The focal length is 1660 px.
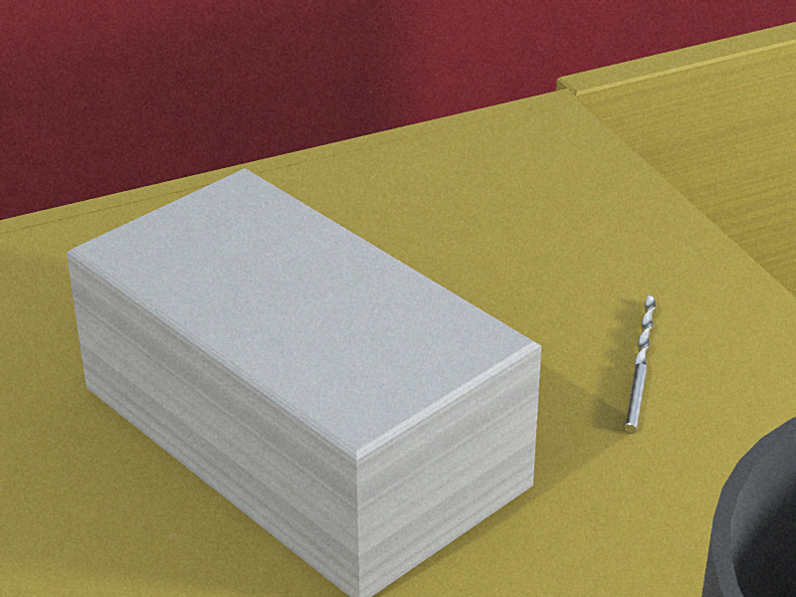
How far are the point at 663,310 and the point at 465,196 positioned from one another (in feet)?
0.279

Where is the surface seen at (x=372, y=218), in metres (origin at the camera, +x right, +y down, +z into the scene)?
(-0.008, -0.026, 0.534)

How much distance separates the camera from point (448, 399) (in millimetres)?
385

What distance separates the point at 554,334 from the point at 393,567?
111 mm

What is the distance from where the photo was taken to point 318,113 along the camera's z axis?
1.137m

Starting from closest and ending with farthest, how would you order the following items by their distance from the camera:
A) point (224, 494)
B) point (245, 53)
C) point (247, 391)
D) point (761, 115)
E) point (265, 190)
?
point (247, 391) < point (224, 494) < point (265, 190) < point (761, 115) < point (245, 53)

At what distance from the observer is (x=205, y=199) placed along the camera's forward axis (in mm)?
454

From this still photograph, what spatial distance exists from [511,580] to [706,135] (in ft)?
0.934

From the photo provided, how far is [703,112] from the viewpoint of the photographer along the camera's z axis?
633 millimetres

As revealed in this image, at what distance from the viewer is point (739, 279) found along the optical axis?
50.6 cm

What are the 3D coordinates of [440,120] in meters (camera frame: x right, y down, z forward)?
(0.015, -0.062, 0.583)

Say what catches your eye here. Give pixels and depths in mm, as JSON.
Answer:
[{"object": "block", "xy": [308, 376], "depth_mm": 391}]

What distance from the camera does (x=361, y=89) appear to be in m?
1.143

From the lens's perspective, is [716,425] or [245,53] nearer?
[716,425]

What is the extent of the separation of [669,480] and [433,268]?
4.47 inches

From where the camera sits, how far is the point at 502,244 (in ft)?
1.712

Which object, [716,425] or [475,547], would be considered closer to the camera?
[475,547]

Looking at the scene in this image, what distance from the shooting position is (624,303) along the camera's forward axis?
49.6cm
